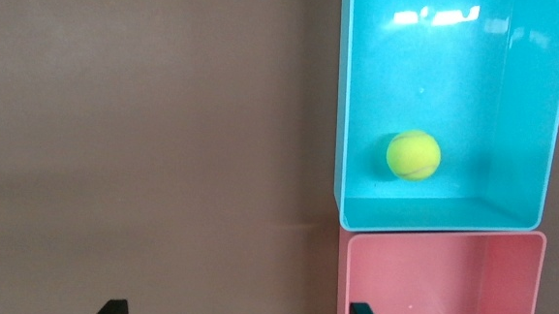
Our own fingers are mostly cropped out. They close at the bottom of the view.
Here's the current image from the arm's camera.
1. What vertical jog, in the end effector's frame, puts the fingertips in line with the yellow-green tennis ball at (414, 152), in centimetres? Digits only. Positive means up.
5.1
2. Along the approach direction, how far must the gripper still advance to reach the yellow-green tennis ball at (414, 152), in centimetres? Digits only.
31.0
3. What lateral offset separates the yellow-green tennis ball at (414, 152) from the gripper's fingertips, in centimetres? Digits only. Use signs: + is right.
19.8
